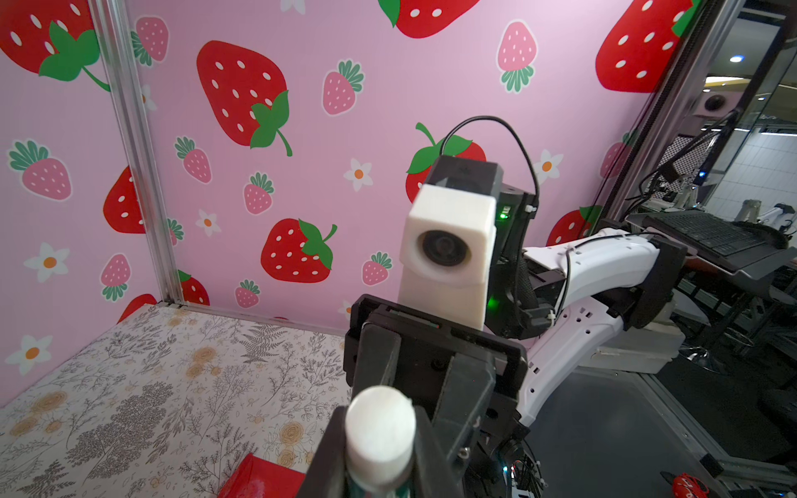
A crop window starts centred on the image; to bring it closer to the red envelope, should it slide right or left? Left
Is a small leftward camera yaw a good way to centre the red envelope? Yes
